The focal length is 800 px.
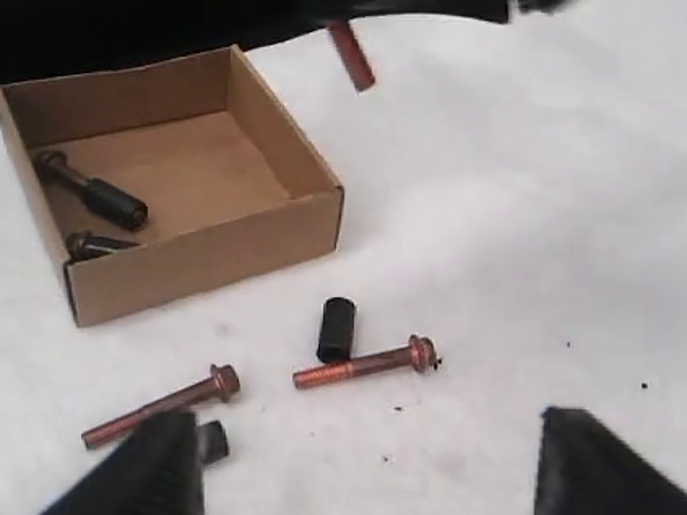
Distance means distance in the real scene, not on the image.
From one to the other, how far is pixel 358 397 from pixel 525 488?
293mm

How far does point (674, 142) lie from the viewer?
57.7 centimetres

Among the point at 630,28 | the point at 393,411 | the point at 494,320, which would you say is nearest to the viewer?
the point at 393,411

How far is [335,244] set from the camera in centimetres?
45.7

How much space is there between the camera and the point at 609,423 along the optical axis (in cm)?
40.2

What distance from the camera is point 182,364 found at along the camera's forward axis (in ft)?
1.308

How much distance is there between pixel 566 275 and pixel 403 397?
0.450 feet

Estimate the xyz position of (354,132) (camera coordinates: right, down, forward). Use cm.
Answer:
(0.8, -8.5, 54.3)

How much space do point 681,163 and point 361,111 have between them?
22.7 centimetres

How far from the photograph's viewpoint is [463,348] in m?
0.425

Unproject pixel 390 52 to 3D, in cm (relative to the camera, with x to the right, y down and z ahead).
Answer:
(3.6, -15.8, 61.7)

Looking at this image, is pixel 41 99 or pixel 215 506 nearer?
pixel 215 506

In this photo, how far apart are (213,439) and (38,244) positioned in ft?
1.212

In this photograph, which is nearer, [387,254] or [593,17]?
[387,254]

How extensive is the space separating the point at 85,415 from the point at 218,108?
0.235 metres

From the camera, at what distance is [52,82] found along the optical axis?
465mm

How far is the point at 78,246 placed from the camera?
0.434 meters

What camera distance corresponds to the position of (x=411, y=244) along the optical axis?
1.556 ft

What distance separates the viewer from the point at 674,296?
1.537ft

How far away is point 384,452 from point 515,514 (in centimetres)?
27.2

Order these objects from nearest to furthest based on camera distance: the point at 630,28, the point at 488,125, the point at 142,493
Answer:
the point at 142,493 < the point at 488,125 < the point at 630,28

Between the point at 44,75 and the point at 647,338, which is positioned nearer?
the point at 647,338

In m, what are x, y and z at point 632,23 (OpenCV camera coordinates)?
(0.250, -0.203, 0.692)
